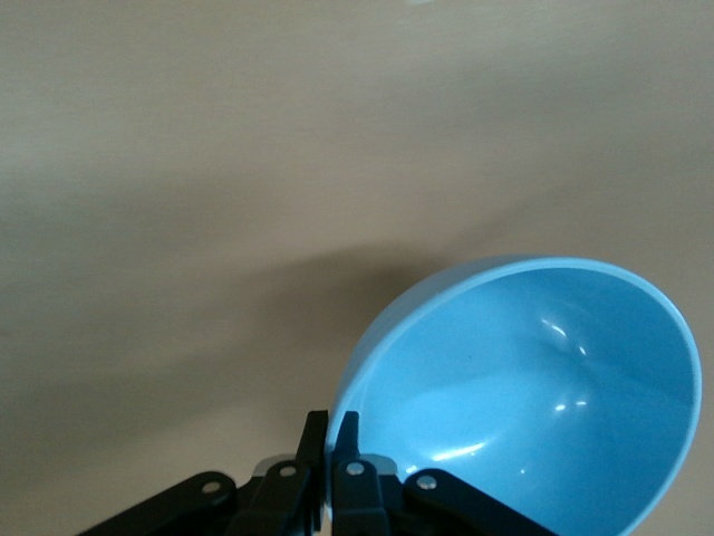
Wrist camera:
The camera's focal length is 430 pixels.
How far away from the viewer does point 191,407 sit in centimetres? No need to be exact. 23 cm
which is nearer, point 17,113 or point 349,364 point 349,364
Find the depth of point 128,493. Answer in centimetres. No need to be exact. 24 cm
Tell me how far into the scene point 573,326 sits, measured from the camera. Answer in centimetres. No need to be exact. 17 cm
